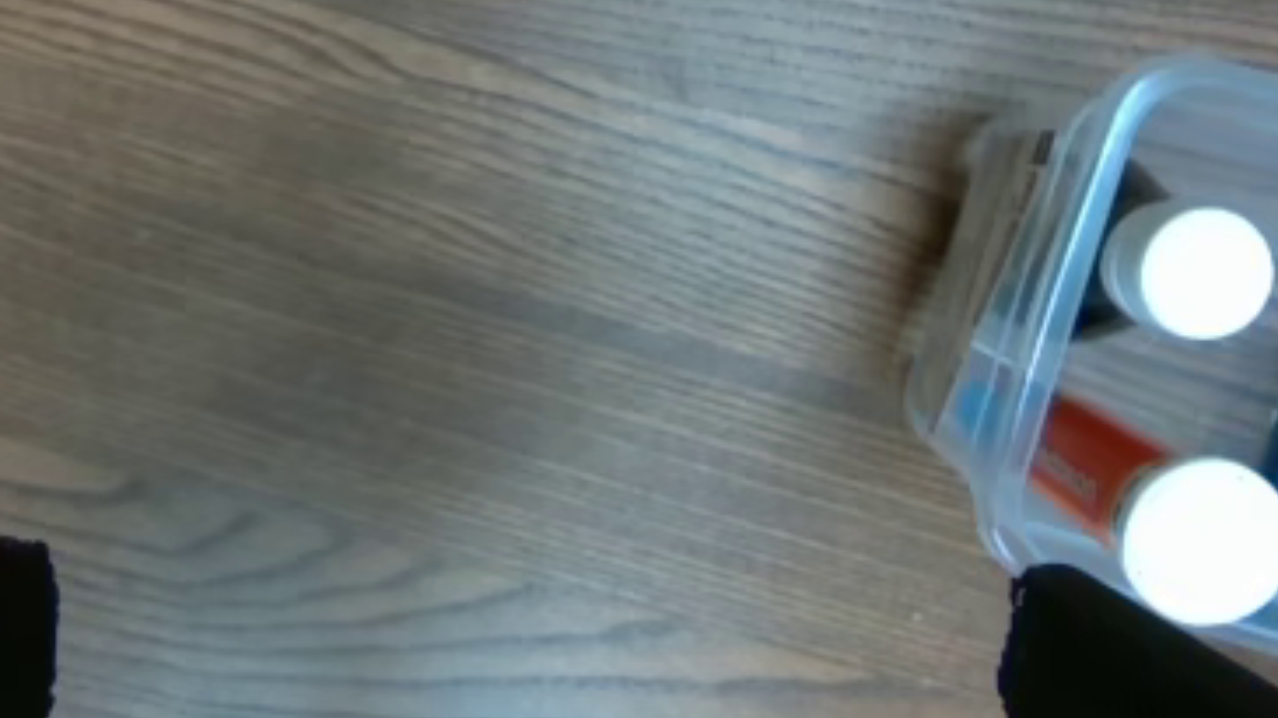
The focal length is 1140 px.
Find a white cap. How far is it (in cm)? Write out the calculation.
Location: (1202, 537)
Edge pixels: (1169, 466), (1242, 614)
Size in the image = sqrt((1242 - 1169)^2 + (614 - 466)^2) = 165 px
True size ≈ 3.5 cm
Depth = focal length * true size / size in the image = 1140 * 3.5 / 165 = 24.2 cm
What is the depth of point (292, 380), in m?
0.366
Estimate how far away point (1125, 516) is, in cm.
23.1
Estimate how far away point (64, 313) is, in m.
0.364
